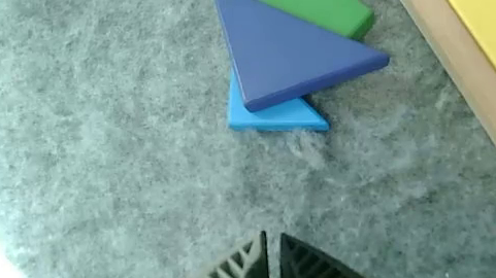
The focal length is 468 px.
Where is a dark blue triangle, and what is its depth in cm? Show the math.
Pixel: (291, 56)
Edges: (264, 108), (301, 20)
Size in pixels = √((301 − 264)² + (108 − 20)²) = 95 px
Real size ≈ 2.9 cm
Depth = focal length × real size ÷ size in pixels = 468 × 2.9 ÷ 95 = 14.3 cm
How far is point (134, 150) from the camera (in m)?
0.167
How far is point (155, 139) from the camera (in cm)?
16.6
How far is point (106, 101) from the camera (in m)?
0.173
